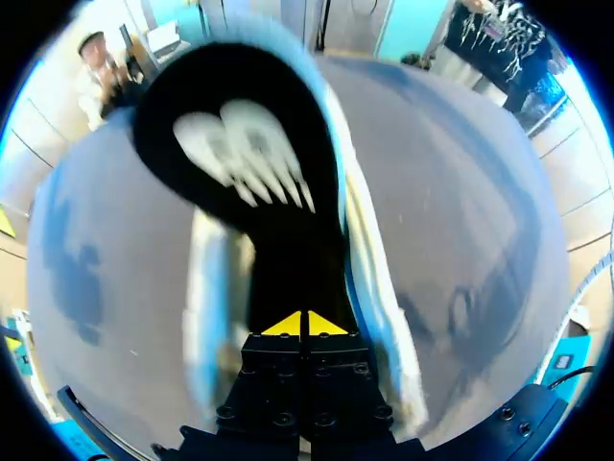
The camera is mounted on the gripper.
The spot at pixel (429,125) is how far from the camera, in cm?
Looks like 21.2 cm.
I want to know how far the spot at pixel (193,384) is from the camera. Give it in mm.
I'd say 126 mm.
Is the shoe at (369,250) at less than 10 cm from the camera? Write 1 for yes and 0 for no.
1
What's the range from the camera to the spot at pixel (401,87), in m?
0.232 m or so.
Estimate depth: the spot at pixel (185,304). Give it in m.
About 0.147 m from the camera.
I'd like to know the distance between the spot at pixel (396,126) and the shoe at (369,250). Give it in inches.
About 8.2 in apart.
